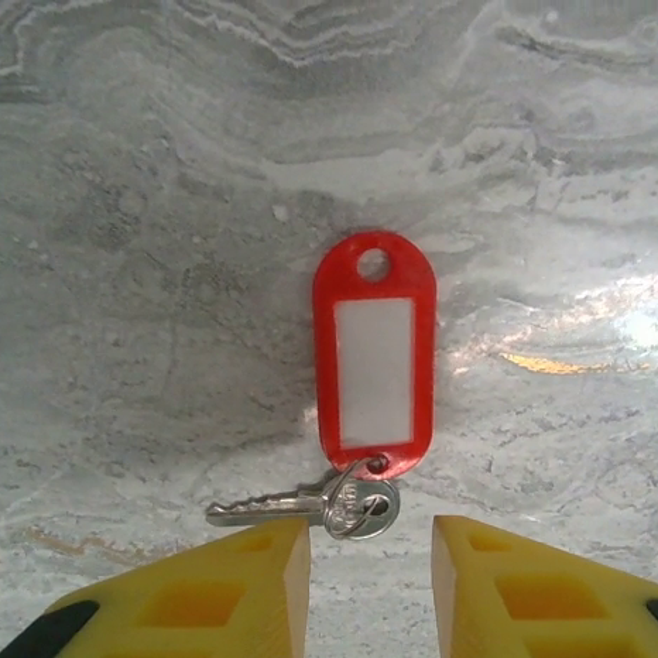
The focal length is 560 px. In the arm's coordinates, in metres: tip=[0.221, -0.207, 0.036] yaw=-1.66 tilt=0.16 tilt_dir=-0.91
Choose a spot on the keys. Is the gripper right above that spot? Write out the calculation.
Keys: at (376, 353)
Going straight down, the gripper lands at: (356, 476)
Offset right in the picture: about 0.004 m
Offset up in the picture: about 0.027 m
Picture right, in the arm's axes = (cos(yaw), sin(yaw)) = (cos(-1.66), sin(-1.66)) = (-0.089, -0.996)
Picture up, in the arm's axes = (-sin(yaw), cos(yaw)) = (0.996, -0.089)
Move = offset right * picture right + offset up * picture up = 0.004 * (-0.089, -0.996) + 0.027 * (0.996, -0.089) = (0.027, -0.006) m
New position = tip + move = (0.221, -0.207) + (0.027, -0.006) = (0.248, -0.213) m
Distance to move = sqrt(0.027^2 + (-0.006)^2) = 0.028 m
Lined up (within 0.02 m)? 0.028 >= 0.02, so no
